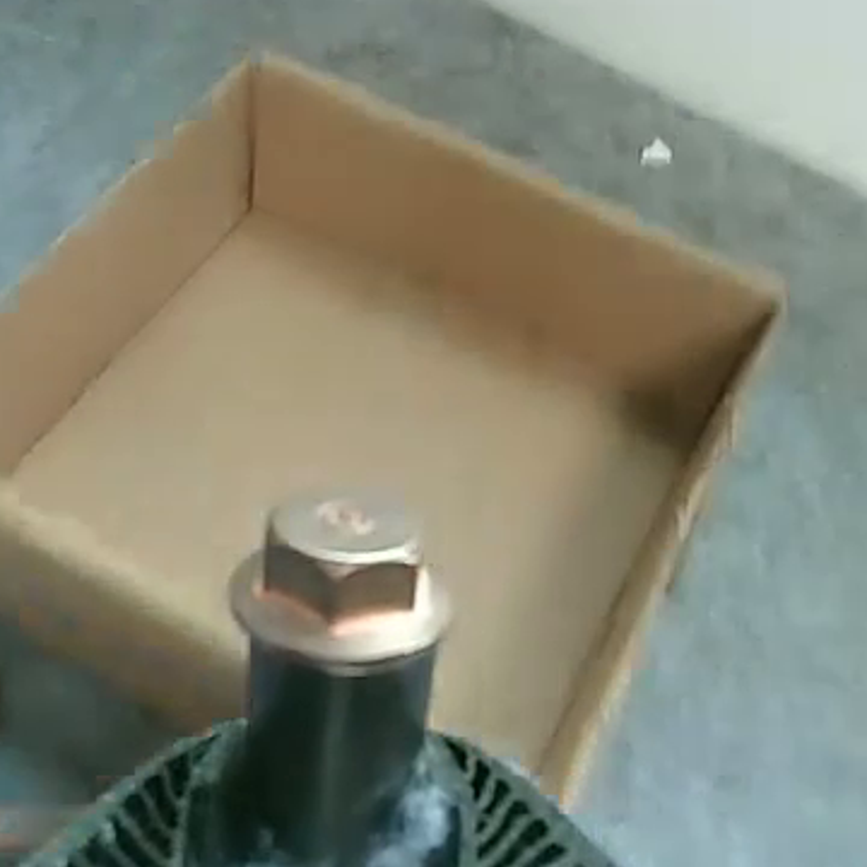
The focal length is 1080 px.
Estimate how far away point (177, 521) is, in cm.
26.5
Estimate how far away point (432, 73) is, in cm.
37.0
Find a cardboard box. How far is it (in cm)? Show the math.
Pixel: (54, 292)
Edge pixels: (174, 719), (442, 129)
Span in pixels = sqrt((442 - 174)^2 + (719 - 129)^2) = 648 px
Actual span: about 15.8 cm
Distance from the camera = focal length * actual span / span in pixels = 1080 * 15.8 / 648 = 26.3 cm
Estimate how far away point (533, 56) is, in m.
0.382
